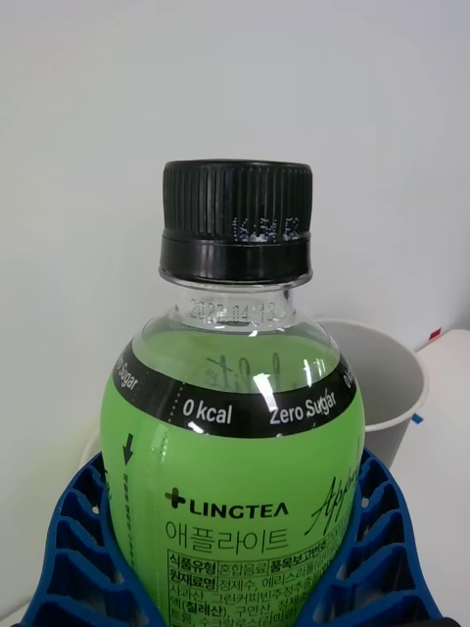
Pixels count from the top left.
How far is point (56, 391) from me, looking through this camera? 376 millimetres from the camera.
checking depth order, point (350, 277) or point (43, 527) nearer the camera? Point (43, 527).
For point (56, 458) and point (121, 198), which is farther from the camera? Probably point (56, 458).
Tell me the distance from the viewpoint to point (81, 237). Approximately 344 millimetres.
